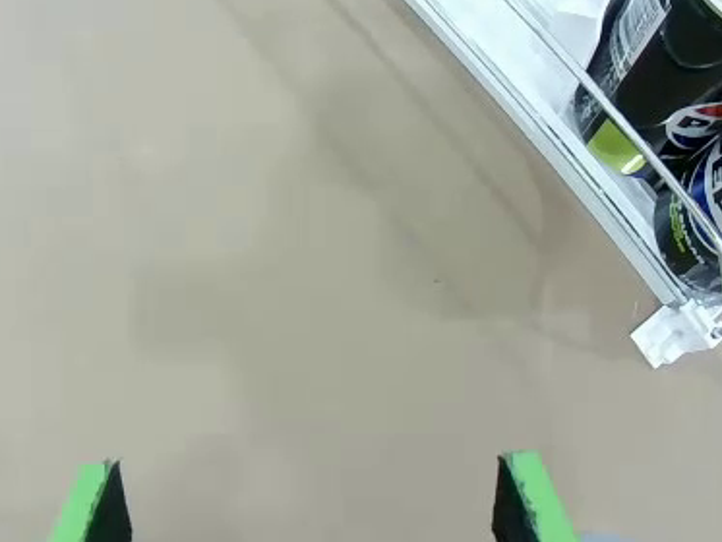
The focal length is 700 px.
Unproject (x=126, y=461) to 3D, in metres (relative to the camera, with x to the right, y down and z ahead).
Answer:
(-0.092, 0.076, 0.259)

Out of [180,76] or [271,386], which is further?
[180,76]

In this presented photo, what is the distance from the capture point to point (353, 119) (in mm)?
276

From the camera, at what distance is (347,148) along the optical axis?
0.274 metres

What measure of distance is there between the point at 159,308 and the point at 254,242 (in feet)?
0.151

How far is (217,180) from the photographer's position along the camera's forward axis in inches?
10.81

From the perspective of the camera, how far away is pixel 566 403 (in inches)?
10.06

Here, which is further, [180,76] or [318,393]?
[180,76]

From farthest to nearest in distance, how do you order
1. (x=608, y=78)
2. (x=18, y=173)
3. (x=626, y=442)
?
(x=18, y=173) > (x=626, y=442) > (x=608, y=78)

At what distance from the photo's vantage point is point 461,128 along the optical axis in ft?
0.896

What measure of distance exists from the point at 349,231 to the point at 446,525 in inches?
4.68

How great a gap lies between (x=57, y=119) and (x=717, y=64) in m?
0.259

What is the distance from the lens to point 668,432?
0.252m

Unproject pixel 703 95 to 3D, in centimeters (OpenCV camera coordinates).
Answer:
(9.9, -4.9, 17.9)

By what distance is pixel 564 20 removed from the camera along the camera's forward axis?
0.272 meters

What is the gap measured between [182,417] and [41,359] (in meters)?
0.066

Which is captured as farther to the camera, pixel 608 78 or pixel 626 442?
pixel 626 442

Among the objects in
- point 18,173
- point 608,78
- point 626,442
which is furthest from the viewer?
point 18,173

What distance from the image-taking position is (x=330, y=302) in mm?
265

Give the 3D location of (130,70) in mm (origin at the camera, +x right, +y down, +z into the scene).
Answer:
(-100, -88, 284)

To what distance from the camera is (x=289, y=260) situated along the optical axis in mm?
268

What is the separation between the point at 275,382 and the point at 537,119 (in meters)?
0.144

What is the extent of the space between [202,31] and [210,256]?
0.328ft
